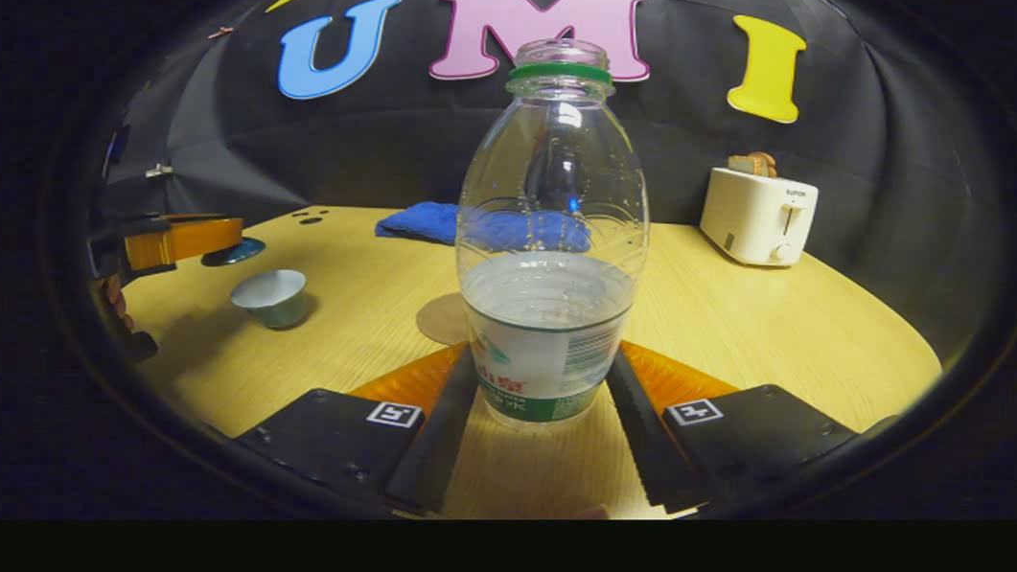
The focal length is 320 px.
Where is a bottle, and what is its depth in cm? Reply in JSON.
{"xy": [553, 206], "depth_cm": 8.6}
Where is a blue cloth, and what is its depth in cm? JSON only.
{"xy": [502, 228], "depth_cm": 9.0}
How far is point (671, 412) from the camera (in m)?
0.076
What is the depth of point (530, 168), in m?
0.085
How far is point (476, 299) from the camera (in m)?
0.101
